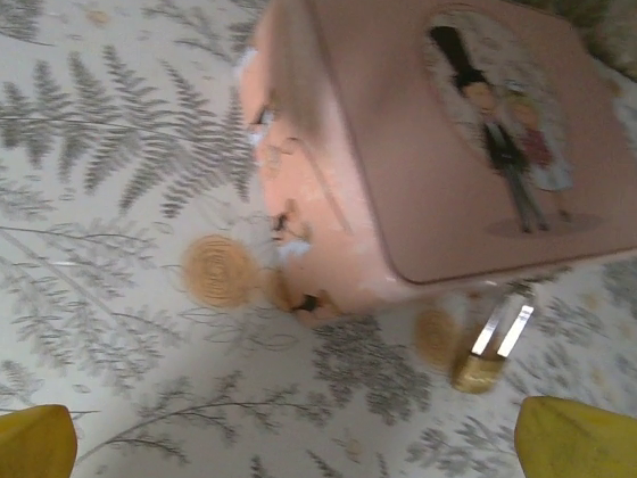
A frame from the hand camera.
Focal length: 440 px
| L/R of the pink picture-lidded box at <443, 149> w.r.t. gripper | Right. |
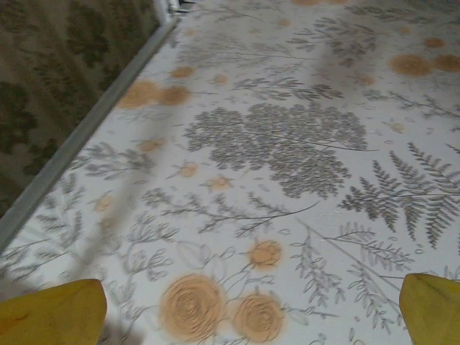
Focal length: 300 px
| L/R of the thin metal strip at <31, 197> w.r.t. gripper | Left. |
